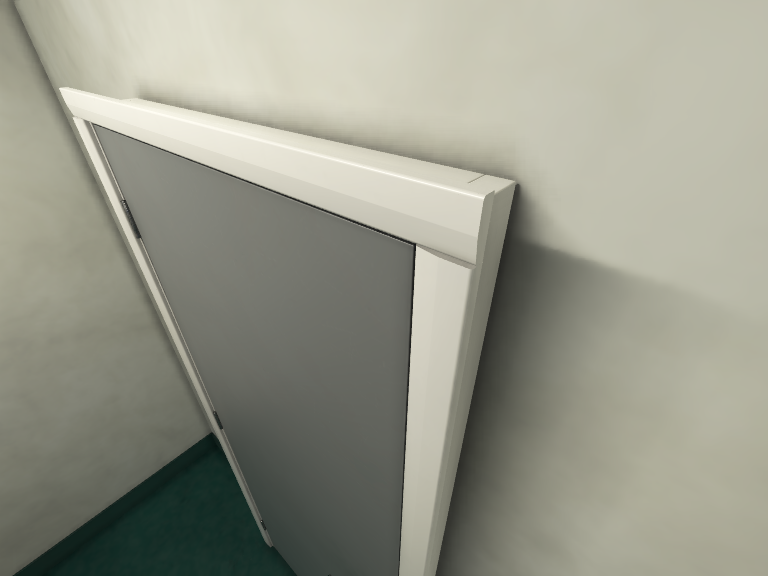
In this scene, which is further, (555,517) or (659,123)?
(555,517)

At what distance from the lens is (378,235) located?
12.23 inches

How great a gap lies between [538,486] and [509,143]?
433mm

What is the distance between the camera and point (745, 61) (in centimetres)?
20.5

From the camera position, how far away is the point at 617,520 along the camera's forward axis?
0.416 metres

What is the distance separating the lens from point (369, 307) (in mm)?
366

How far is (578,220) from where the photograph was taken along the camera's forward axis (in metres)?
0.301

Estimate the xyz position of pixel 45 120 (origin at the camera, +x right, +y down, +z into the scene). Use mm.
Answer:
(-1115, -552, 1192)

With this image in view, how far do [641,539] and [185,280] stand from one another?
84.6cm

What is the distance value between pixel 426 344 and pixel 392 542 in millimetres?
512

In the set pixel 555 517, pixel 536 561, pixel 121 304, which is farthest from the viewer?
pixel 121 304

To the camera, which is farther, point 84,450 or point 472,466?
point 84,450

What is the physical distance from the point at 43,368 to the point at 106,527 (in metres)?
1.064

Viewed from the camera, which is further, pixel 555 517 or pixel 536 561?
pixel 536 561

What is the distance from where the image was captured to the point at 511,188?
0.314 m

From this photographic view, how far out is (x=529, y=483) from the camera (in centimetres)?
48.8

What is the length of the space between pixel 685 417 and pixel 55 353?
6.426ft

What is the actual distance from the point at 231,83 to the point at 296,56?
164mm

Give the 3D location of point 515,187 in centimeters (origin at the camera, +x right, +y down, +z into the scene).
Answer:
(11.8, -9.0, 32.4)

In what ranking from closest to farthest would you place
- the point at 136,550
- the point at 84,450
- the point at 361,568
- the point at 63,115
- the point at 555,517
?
the point at 555,517 < the point at 361,568 < the point at 63,115 < the point at 84,450 < the point at 136,550

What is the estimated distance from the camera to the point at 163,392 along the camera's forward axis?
1.891m

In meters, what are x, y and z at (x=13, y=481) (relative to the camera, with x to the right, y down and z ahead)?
(-1.547, 0.808, 1.511)

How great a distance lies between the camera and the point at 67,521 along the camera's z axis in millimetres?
1752
